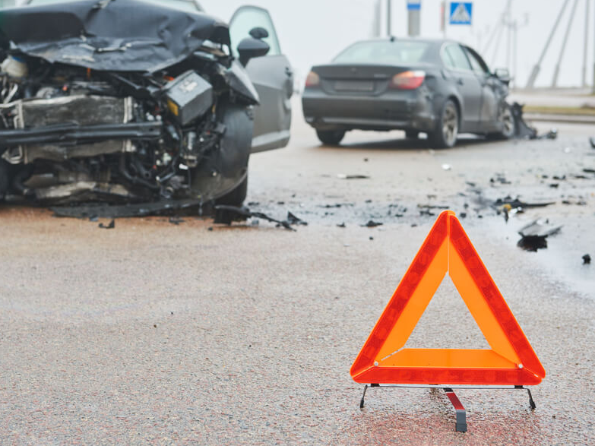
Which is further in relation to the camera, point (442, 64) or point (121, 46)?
point (442, 64)

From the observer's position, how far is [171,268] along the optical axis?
5486 millimetres

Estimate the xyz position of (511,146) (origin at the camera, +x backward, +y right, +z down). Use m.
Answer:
(-15.13, 3.55, -1.28)

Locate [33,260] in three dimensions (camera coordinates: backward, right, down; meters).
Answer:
(-5.66, -1.67, 0.24)

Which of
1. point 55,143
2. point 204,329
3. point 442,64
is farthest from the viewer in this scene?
point 442,64

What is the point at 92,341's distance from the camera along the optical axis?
399cm

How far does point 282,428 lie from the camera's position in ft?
9.91

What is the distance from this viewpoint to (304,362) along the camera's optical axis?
3720 mm

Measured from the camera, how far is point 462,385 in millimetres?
3243

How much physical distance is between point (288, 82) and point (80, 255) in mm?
3978

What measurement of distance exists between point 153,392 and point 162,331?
81 centimetres

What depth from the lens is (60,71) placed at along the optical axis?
23.3ft

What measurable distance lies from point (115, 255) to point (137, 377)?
2422mm

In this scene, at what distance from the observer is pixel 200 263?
5.65m

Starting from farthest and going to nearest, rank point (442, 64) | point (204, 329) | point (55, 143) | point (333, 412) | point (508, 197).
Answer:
point (442, 64) → point (508, 197) → point (55, 143) → point (204, 329) → point (333, 412)

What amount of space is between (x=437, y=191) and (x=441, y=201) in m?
0.69

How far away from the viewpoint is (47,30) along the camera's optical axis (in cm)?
703

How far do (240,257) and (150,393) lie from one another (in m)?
2.53

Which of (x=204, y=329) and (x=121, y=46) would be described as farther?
(x=121, y=46)

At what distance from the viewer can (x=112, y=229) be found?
6826 mm

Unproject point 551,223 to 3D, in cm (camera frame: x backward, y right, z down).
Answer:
(-726, 202, 0)

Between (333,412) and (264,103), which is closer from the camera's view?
(333,412)

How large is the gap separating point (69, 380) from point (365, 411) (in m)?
1.16
